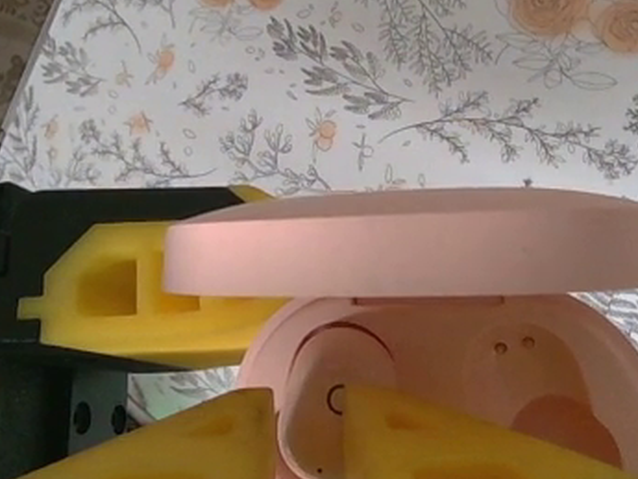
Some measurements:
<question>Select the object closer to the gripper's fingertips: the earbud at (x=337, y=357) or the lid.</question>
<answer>The earbud</answer>
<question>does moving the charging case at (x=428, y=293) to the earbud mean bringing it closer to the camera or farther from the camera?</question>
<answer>Farther</answer>
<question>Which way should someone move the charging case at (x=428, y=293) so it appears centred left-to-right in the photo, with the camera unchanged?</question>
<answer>Left</answer>
